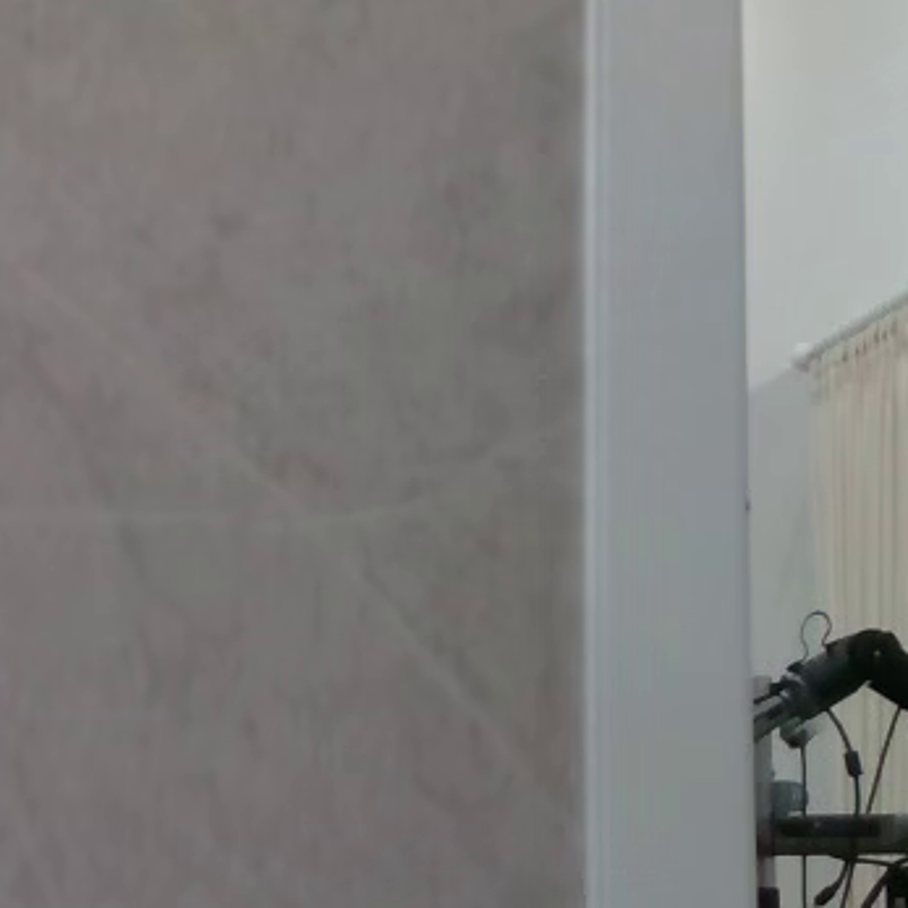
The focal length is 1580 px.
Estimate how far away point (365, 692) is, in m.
0.512
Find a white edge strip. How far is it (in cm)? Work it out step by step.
Location: (668, 618)
Edges: (585, 615), (747, 614)
Size in pixels = sqrt((747 - 585)^2 + (615 - 614)^2) = 162 px
True size: about 5.8 cm
Depth = focal length * true size / size in pixels = 1580 * 5.8 / 162 = 56.6 cm
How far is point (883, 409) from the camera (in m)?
4.172
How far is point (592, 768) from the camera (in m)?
0.521
